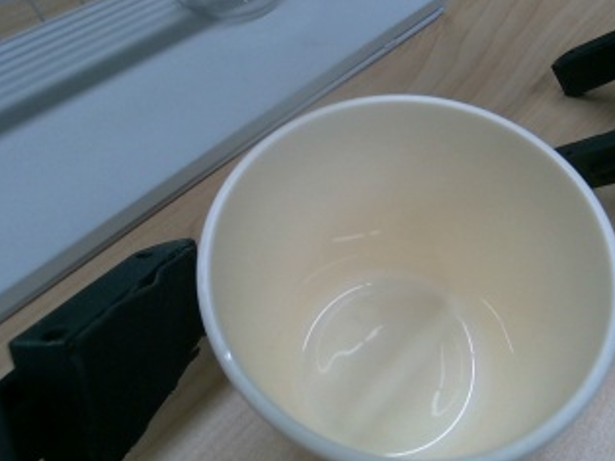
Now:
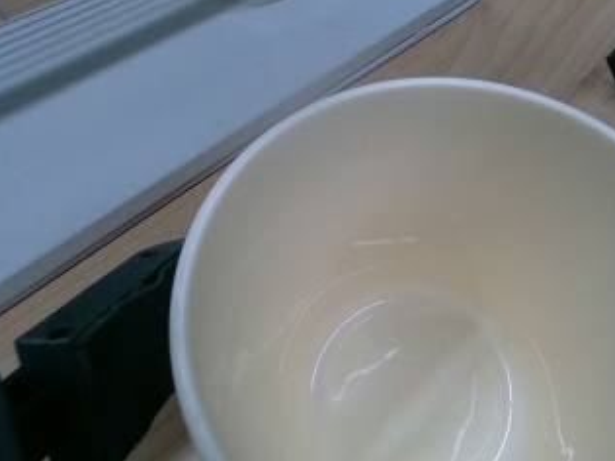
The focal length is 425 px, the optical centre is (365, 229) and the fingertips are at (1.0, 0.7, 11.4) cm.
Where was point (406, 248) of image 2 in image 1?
[379, 239]
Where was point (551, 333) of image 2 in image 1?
[504, 302]
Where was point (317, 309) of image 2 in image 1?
[305, 292]
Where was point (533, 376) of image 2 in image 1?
[491, 340]
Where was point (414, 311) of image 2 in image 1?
[389, 291]
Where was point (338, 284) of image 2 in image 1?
[322, 269]
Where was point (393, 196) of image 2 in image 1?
[366, 191]
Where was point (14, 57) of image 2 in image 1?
[9, 77]
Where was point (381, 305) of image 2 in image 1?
[361, 289]
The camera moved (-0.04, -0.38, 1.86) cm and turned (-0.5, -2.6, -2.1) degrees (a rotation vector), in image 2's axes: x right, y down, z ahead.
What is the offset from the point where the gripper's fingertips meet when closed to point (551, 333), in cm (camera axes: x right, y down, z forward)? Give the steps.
Same point in image 1: (504, 302)
Lens distortion: small
Corrected for the turn = (504, 302) rotated by (0.5, 2.6, 2.1) degrees = (523, 305)
Parallax in x = 523 - 551 = -28 px
Pixels from centre = 523 - 365 = 158 px
Depth = (focal length · move right - pixels from centre · move ahead) / parallax = (425 · (-0.04) - 158 · 1.86) / (-28) = (-17 - 293.88) / (-28) = -310.88 / (-28) = 11.1 cm
Right of the camera = (x - centre x) · depth / focal length = (551 - 365) · 11.1 / 425 = 4.9 cm
Down from the camera = (y - centre y) · depth / focal length = (333 - 229) · 11.1 / 425 = 2.7 cm
Offset = (right, down, depth) - fingertips = (4.9, 2.7, 11.1) - (1.0, 0.7, 11.4) = (3.9, 2.0, -0.3) cm
Between the fingers? no
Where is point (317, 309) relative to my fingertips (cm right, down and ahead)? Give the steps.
Same point in image 1: (305, 292)
Lens distortion: small
Corrected for the turn = (305, 292) rotated by (0.5, 2.6, 2.1) degrees = (322, 286)
Parallax in y = 286 - 309 = -23 px
Pixels from centre = 286 - 229 = 57 px
Depth = (focal length · move down - pixels from centre · move ahead) / parallax = (425 · (-0.38) - 57 · 1.86) / (-23) = (-161.5 - 106.02) / (-23) = -267.52 / (-23) = 11.6 cm
Right of the camera = (x - centre x) · depth / focal length = (317 - 365) · 11.6 / 425 = -1.3 cm
Down from the camera = (y - centre y) · depth / focal length = (309 - 229) · 11.6 / 425 = 2.2 cm
Offset = (right, down, depth) - fingertips = (-1.3, 2.2, 11.6) - (1.0, 0.7, 11.4) = (-2.3, 1.5, 0.2) cm
Between the fingers? maybe
